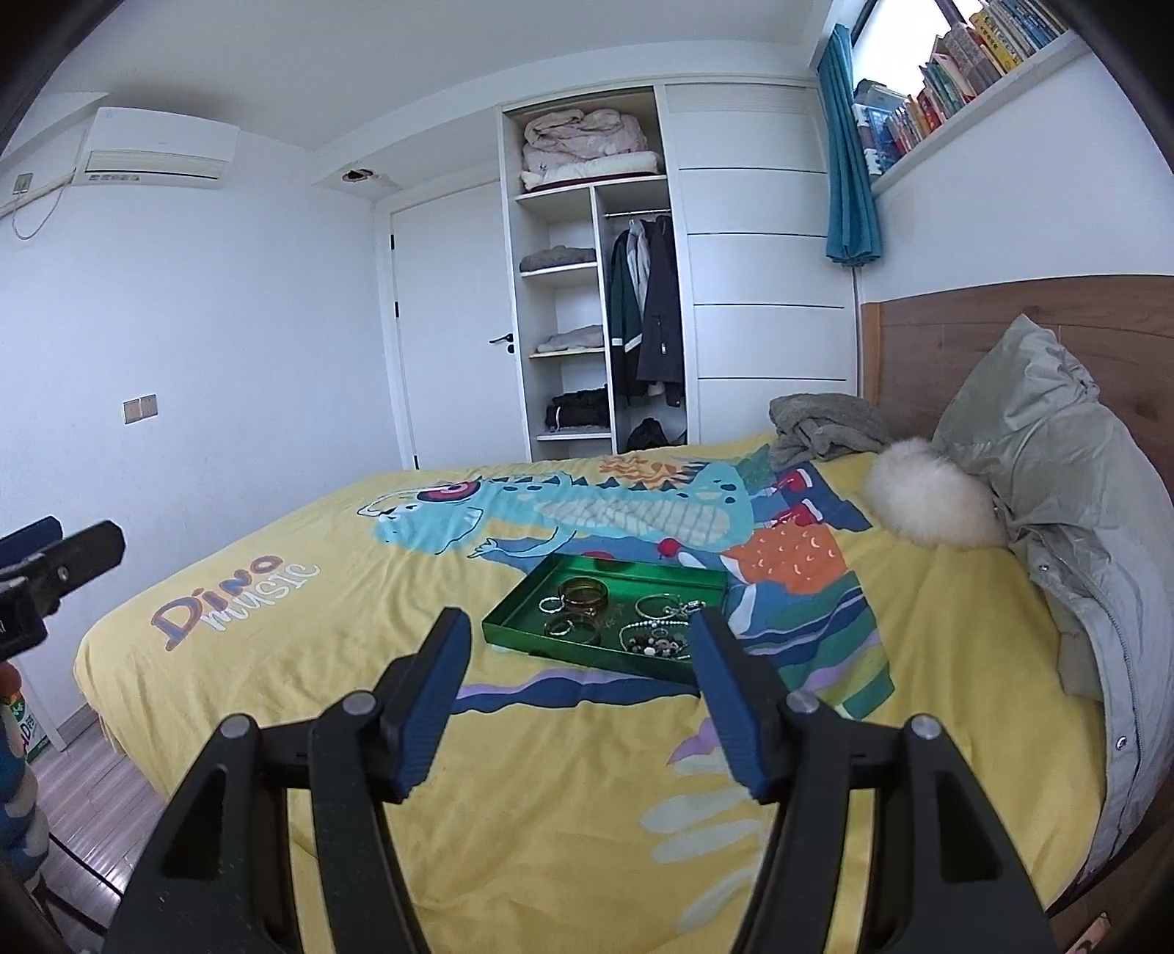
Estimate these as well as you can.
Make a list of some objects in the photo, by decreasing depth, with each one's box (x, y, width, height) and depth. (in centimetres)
- hanging dark coat: [608, 230, 39, 167], 183.6 cm
- gray folded cloth: [519, 245, 77, 27], 179.4 cm
- hanging dark coat: [637, 216, 48, 191], 177.5 cm
- teal curtain: [817, 24, 66, 242], 112.7 cm
- gray folded cloth: [769, 393, 122, 80], 92.0 cm
- brown bracelet: [559, 576, 49, 40], 68.0 cm
- green tray: [483, 553, 245, 132], 62.7 cm

